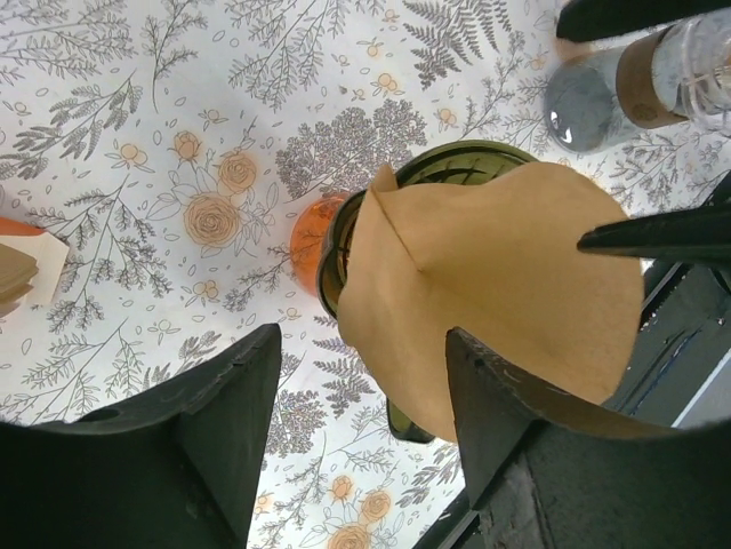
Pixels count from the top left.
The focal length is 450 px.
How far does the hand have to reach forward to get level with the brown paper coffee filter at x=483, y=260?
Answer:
About 43 mm.
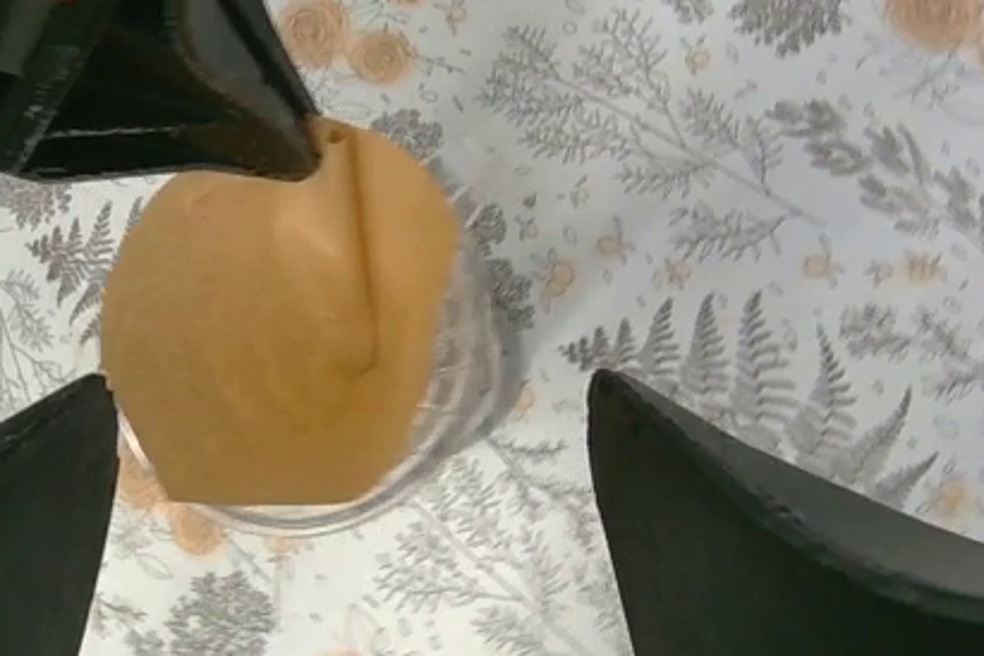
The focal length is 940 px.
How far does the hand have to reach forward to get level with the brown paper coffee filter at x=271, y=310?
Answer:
About 86 mm.
